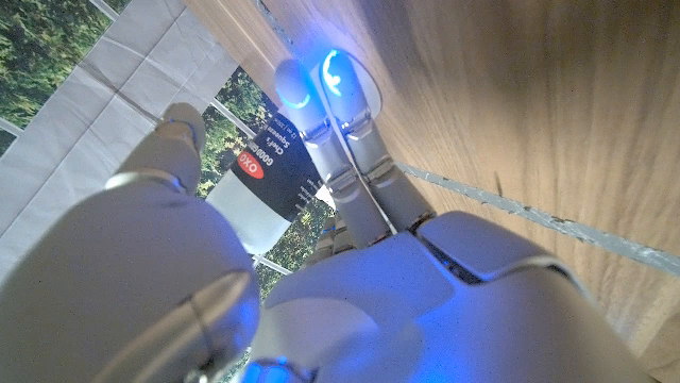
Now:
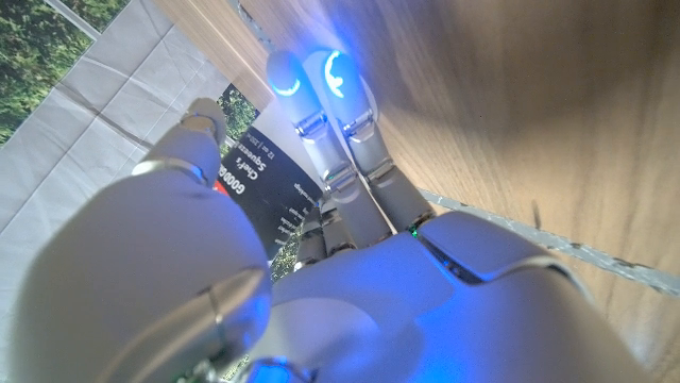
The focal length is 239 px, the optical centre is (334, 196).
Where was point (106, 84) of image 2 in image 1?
[124, 63]
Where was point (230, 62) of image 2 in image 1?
[240, 45]
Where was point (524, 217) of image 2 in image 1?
[490, 187]
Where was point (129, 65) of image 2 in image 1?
[144, 45]
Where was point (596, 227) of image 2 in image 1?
[538, 191]
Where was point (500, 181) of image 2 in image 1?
[471, 156]
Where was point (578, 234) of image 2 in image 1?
[527, 198]
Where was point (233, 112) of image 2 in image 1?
[240, 93]
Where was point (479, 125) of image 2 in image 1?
[452, 108]
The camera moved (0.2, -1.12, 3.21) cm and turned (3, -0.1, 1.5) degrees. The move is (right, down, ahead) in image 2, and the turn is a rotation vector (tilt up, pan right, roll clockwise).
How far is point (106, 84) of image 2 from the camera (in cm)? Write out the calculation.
Same point in image 1: (124, 63)
Lens distortion: small, but non-square pixels can throw off triangulation
Estimated depth ≈ 33.6 cm
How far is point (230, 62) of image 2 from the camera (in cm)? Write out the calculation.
Same point in image 1: (240, 45)
Lens distortion: small, but non-square pixels can throw off triangulation
Estimated depth ≈ 31.0 cm
